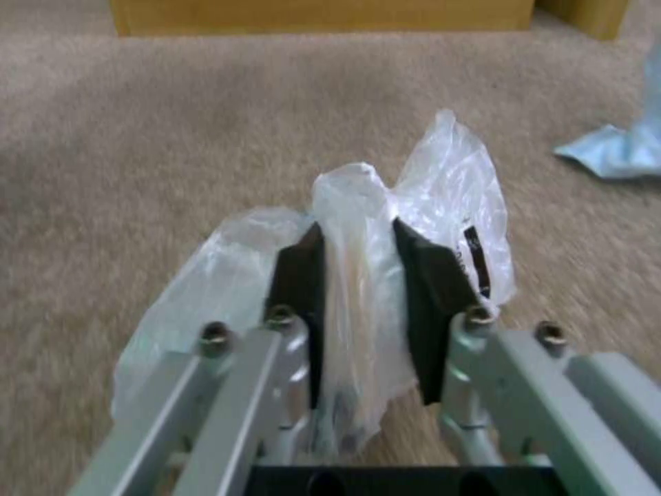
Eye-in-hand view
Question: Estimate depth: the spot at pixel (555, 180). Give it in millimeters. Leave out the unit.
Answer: 245

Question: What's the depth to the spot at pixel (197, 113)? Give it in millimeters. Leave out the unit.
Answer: 318

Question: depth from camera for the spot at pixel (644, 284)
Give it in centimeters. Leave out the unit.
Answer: 18.2

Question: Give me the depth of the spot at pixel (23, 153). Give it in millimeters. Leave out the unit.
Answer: 274

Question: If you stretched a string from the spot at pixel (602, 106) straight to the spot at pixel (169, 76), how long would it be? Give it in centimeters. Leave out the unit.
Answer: 45.6

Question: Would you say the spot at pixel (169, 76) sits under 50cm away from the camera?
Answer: Yes

